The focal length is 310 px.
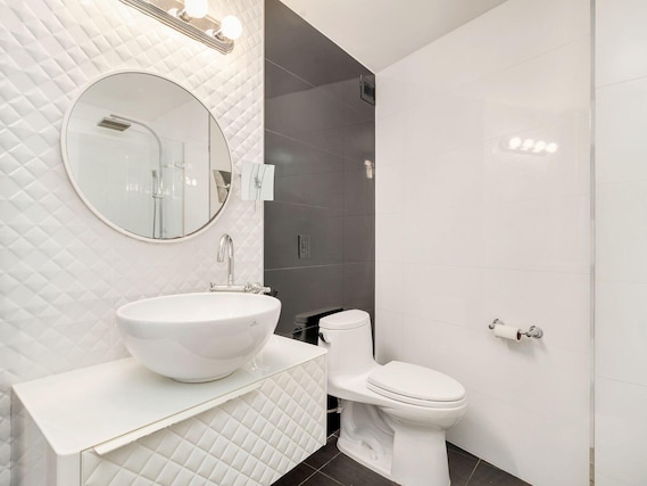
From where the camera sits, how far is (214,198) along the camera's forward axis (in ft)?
4.16

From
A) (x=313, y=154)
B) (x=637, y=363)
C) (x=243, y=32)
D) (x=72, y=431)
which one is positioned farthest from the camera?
(x=313, y=154)

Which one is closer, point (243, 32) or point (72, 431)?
point (72, 431)

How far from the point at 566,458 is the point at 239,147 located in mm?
1932

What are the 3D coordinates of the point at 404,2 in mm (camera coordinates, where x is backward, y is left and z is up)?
(-1539, -397, 1182)

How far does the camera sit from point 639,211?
3.67 feet

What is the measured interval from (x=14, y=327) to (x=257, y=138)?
1.07 meters

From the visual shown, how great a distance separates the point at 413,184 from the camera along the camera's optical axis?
1.91m

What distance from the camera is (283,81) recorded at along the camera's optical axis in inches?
61.1

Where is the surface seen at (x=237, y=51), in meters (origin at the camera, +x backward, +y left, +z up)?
(-1.35, 0.38, 0.83)

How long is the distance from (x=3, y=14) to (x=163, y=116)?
0.43 m

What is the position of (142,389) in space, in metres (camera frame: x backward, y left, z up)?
(-0.81, 0.48, -0.39)

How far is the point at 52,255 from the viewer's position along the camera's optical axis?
886 millimetres

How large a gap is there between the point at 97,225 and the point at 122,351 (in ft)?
1.37

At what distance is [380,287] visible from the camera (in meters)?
2.10

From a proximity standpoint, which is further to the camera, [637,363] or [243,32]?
[243,32]

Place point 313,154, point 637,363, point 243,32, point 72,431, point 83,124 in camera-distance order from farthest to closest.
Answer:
1. point 313,154
2. point 243,32
3. point 637,363
4. point 83,124
5. point 72,431

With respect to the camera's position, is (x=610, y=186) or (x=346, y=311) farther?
(x=346, y=311)

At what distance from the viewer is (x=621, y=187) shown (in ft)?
3.78

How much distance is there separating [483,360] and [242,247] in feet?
4.34

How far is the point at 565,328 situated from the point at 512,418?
517mm

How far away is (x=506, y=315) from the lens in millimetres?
1514

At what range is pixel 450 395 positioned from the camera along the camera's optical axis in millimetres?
1342
